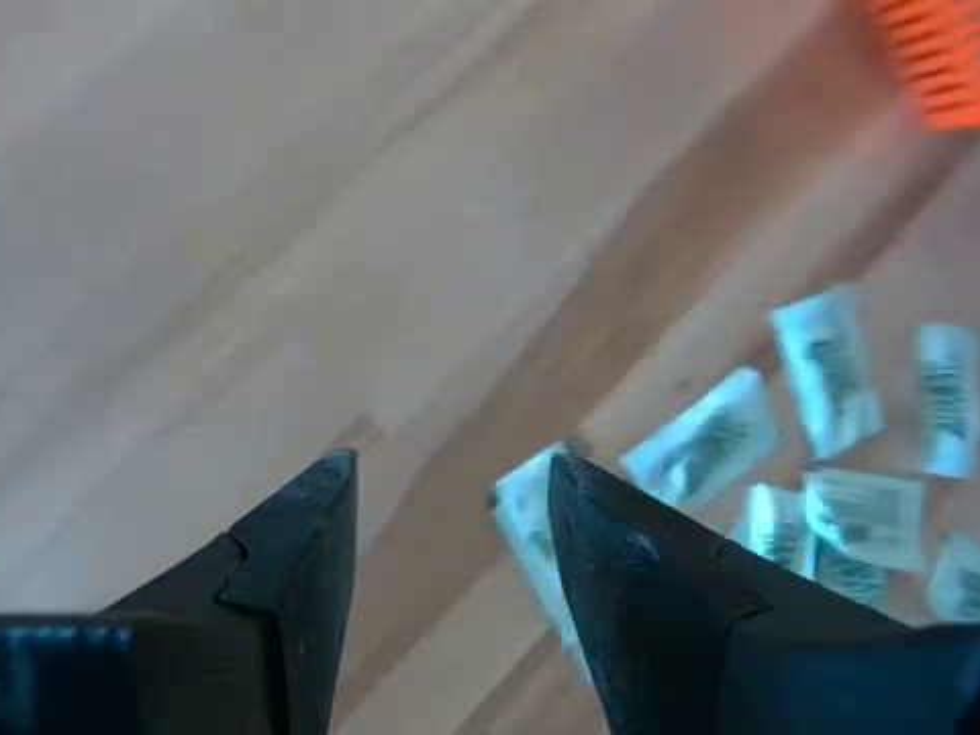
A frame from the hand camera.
Which gripper side, left or right, should face away from the pale sweetener packet seen at (950,358) for a sideways push, as the camera sees it?

left

Suppose the pale sweetener packet seen at (950,358) and a cup placed at the exact middle of the image trade positions. Which way does the cup travel, right or left?

right

